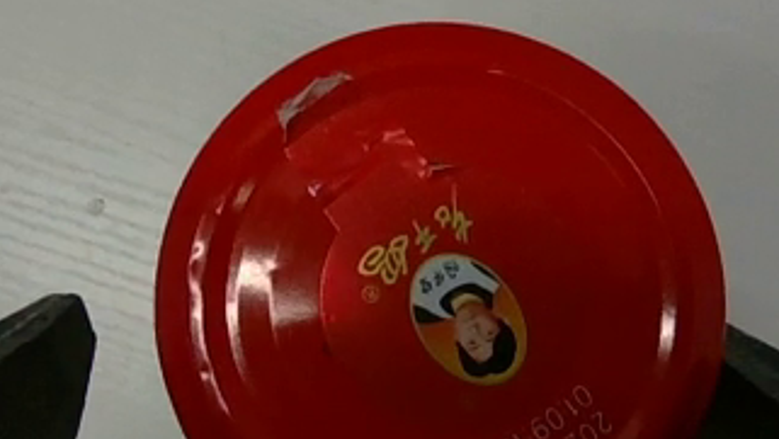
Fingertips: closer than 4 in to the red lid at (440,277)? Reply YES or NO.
YES

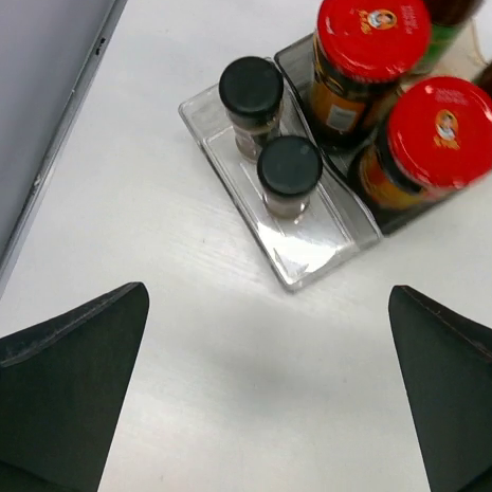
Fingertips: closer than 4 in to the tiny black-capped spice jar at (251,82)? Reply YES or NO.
NO

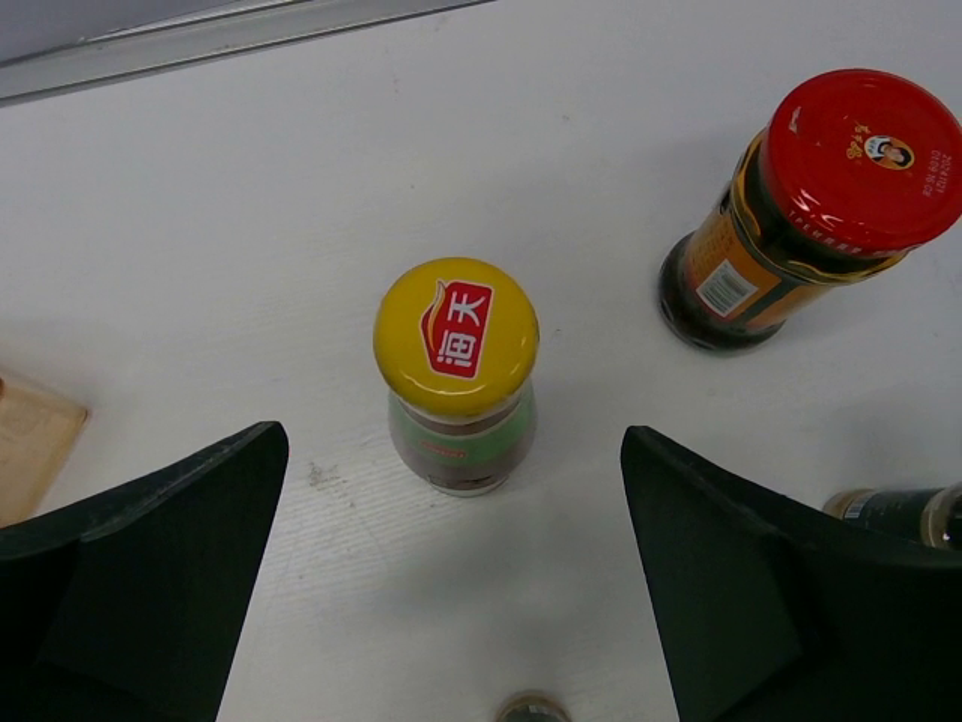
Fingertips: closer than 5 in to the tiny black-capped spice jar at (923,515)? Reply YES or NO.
NO

